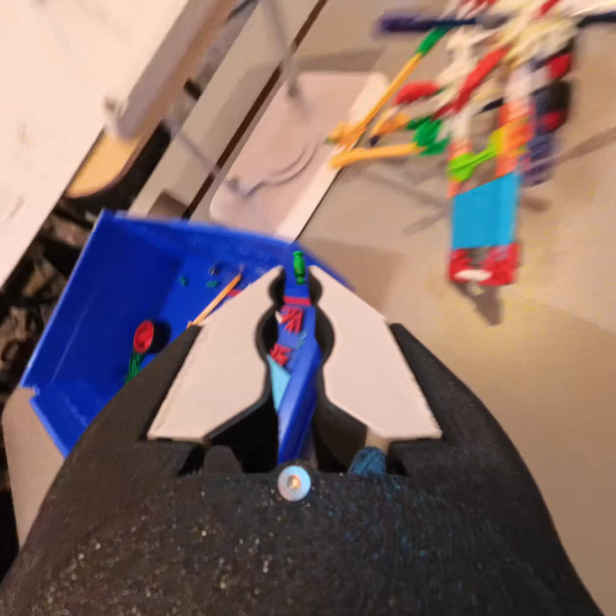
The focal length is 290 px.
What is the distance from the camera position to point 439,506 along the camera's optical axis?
0.05m

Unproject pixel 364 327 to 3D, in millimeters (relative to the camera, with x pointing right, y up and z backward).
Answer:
(18, -6, -94)

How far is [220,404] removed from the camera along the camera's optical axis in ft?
0.23

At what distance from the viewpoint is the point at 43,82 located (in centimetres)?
18.1

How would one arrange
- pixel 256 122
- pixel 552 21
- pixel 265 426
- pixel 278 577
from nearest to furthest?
pixel 278 577 < pixel 265 426 < pixel 552 21 < pixel 256 122

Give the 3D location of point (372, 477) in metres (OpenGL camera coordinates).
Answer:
(0.012, -0.030, -0.053)

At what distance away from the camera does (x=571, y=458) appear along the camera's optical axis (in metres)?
0.17

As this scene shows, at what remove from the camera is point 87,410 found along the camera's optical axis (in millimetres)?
288

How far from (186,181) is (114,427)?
18.32 inches

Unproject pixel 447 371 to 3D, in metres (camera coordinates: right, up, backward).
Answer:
(0.038, -0.017, -0.079)

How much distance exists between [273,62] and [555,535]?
0.55 m

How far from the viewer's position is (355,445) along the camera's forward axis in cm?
7.0

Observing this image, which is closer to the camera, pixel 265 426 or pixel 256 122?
pixel 265 426

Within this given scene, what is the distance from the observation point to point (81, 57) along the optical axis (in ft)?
0.60

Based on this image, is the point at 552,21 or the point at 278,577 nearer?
the point at 278,577

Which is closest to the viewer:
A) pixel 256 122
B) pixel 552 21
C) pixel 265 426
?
pixel 265 426

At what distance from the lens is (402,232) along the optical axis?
25.4 centimetres

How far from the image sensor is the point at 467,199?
19.6cm

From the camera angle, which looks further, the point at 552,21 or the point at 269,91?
the point at 269,91

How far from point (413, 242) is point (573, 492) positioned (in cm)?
18.8

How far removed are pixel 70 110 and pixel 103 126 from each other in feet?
0.07

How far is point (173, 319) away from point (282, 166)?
0.23m

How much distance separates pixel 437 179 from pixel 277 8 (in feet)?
0.69
